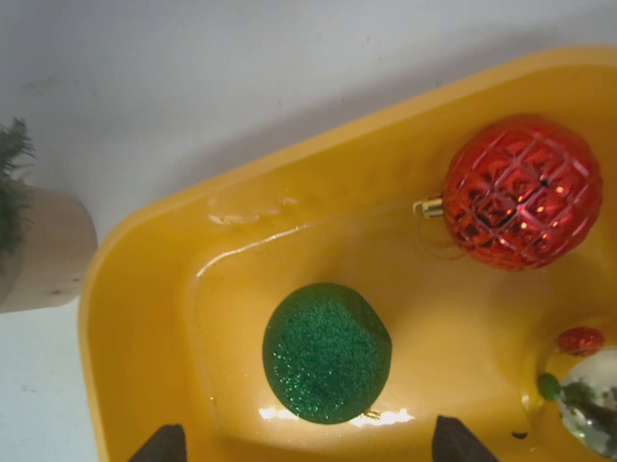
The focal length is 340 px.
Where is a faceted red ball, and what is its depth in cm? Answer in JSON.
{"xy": [522, 190], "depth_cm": 12.5}
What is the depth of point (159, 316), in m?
0.187
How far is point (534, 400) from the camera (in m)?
0.153
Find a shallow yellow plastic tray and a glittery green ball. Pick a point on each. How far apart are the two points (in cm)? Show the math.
Shallow yellow plastic tray: at (141, 333), depth ≈ 17.3 cm
Glittery green ball: at (326, 354), depth ≈ 14.2 cm
Offset across the image ≈ 9.0 cm
Depth offset = 17.3 − 14.2 = 3.1 cm
Total distance = √(offset across the image² + depth offset²) = √(9.0² + 3.1²) = 9.5 cm
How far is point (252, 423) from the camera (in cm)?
19.4
